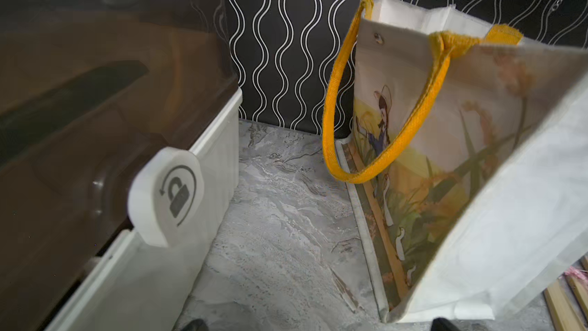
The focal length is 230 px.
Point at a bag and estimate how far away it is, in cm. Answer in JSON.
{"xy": [500, 171], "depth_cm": 13.6}
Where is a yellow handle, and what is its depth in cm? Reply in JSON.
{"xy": [449, 45], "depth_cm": 14.9}
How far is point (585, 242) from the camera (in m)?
0.187
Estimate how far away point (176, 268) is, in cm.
17.9
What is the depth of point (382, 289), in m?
0.270
